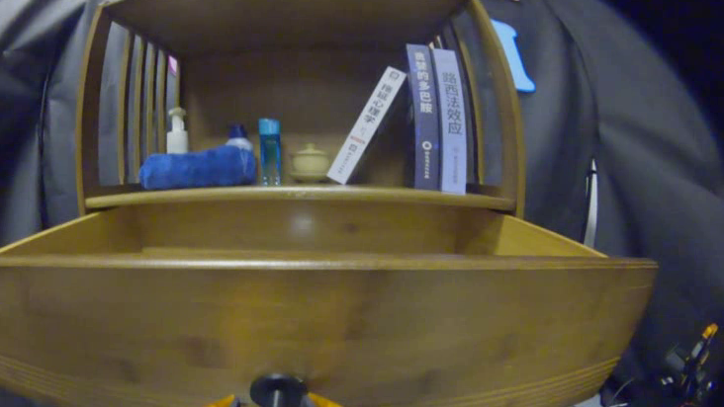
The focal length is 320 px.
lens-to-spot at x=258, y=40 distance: 57.8 centimetres
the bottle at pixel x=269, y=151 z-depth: 57.1 centimetres
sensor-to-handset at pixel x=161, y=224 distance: not in the image
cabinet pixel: x=297, y=85
